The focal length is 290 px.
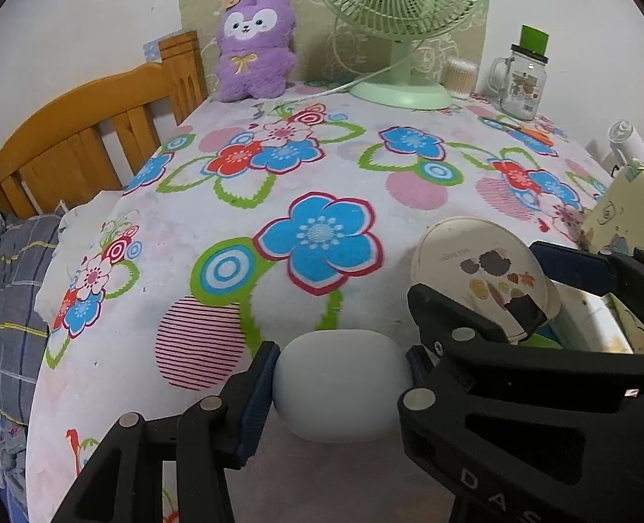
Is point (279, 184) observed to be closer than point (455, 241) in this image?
No

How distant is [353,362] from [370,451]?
0.05 meters

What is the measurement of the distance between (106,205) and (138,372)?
35.8cm

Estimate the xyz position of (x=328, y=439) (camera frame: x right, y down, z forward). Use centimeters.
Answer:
(0.2, 6.2, 8.8)

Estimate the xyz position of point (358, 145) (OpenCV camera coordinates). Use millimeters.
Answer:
(37, -122, 283)

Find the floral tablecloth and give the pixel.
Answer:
(291, 171)

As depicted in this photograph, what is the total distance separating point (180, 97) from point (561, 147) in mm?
692

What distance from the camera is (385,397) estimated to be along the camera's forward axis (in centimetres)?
8.8

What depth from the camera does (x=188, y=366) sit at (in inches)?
5.39

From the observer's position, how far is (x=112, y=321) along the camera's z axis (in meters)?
0.15

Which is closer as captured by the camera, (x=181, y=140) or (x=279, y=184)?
(x=279, y=184)

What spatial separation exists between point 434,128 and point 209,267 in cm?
30.9

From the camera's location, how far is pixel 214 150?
29.6 centimetres

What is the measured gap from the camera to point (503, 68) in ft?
1.25

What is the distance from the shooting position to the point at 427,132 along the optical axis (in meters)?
0.31

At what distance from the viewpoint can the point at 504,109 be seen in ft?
1.30

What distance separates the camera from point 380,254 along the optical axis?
18.2 centimetres
